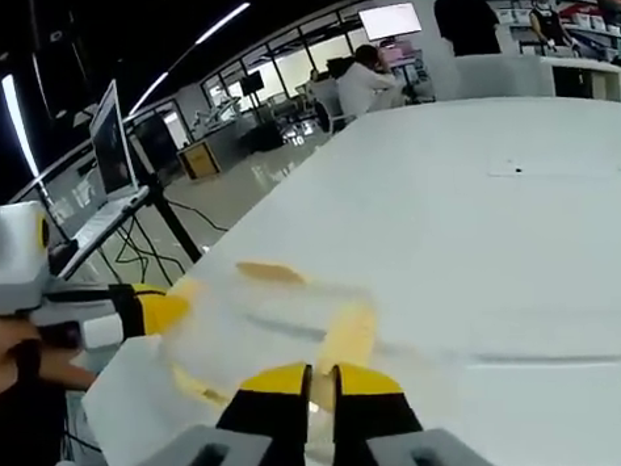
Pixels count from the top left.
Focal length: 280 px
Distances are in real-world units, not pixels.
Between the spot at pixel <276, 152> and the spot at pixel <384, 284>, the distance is 4020 millimetres.
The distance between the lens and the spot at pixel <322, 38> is 4366 millimetres.
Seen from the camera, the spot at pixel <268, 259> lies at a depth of 386 millimetres.
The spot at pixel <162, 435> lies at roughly 189 millimetres from the camera.
